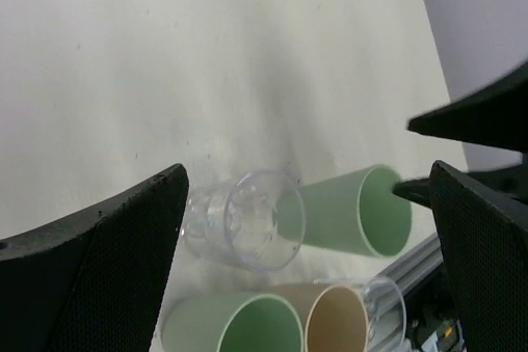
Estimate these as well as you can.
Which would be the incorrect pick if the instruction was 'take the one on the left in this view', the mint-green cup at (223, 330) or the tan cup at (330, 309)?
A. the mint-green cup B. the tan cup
B
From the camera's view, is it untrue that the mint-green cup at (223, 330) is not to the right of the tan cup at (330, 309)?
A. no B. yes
A
